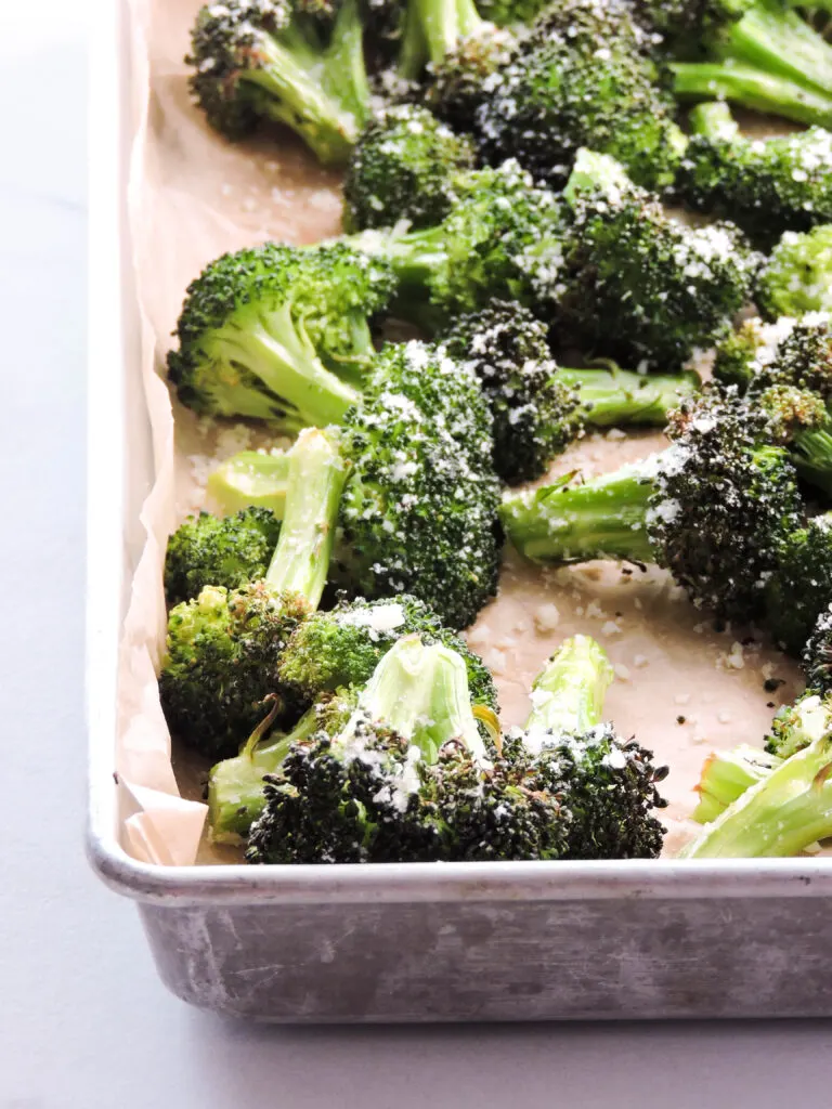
1. Along the viewing direction, how far away is the roasted broccoli @ (251, 615)? No need to be exact.
40 cm
2. Estimate the distance from the camera to the dark green broccoli crown @ (420, 487). No need to be exact.
43 cm
3. How far into the scene is the broccoli stem @ (308, 517), counting from the camera? No need to be exact.
42 cm
4. Please identify which of the spot at (108, 793) and the spot at (185, 419) is nearest the camera.
the spot at (108, 793)
5. For this image, determine the depth of the spot at (597, 70). No need to be exact.
52 cm
6. Could you estimate how far the spot at (516, 376) is from the camera? No need to be exact.
46 cm
7. Give the 3D distance separating the roasted broccoli @ (251, 615) and the dark green broccoli crown @ (420, 487). No need to be exact.
5 cm
